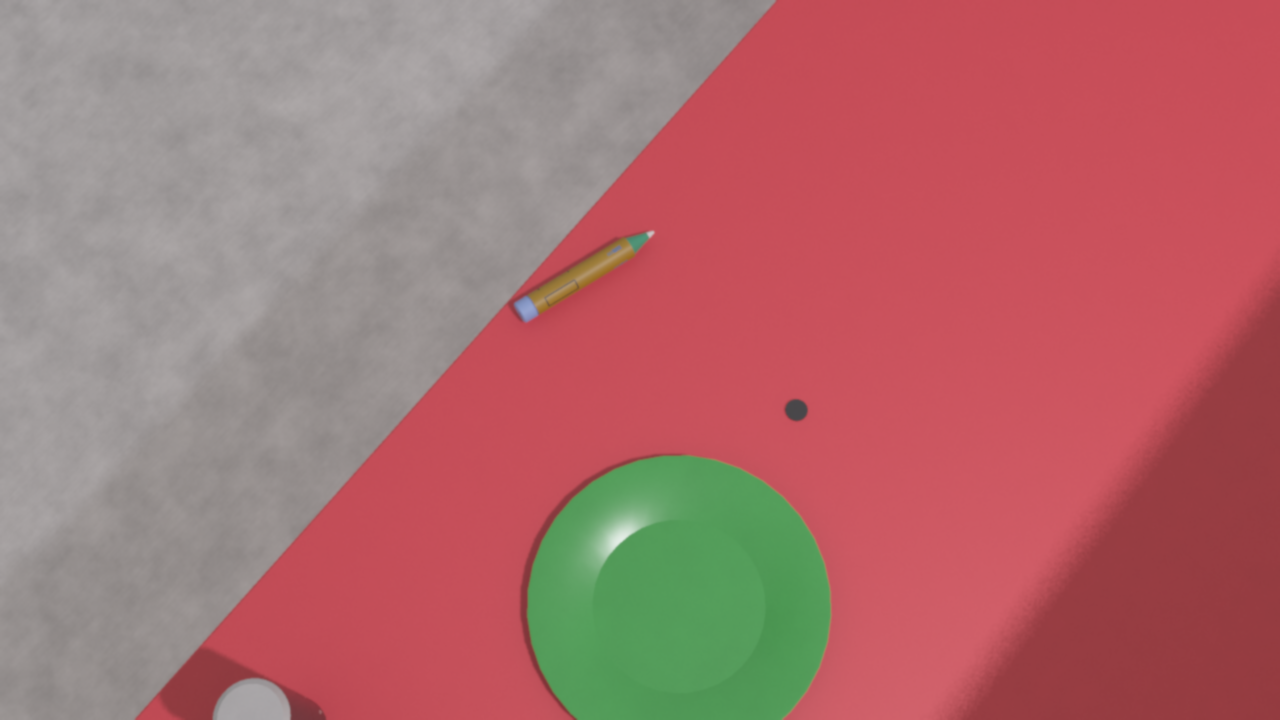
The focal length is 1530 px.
> For this image, is the marker at (580, 276) less than 3 metres away from the camera?
Options: No | Yes
Yes
> What depth would a depth sensor at the camera report for the plate at (679, 596)?
Options: 0.58 metres | 1.20 metres
1.20 metres
> does the surface at (870, 6) sit closer to the lens than the surface at (765, 661) does
Options: Yes | No
No
> Can you tell how far the coin at (796, 410) is from the camera?
Options: 4.90 metres | 1.24 metres | 2.47 metres | 9.74 metres
1.24 metres
> Tell me the distance from the viewpoint to the surface at (463, 454).
Options: 1.89 metres | 0.81 metres | 2.90 metres | 1.24 metres
1.24 metres
> What's the range from the camera to the surface at (621, 509)?
Options: 0.56 metres | 1.21 metres
1.21 metres
> Less than 0.53 metres from the camera: is that where the surface at (998, 522) is?
Options: No | Yes
No
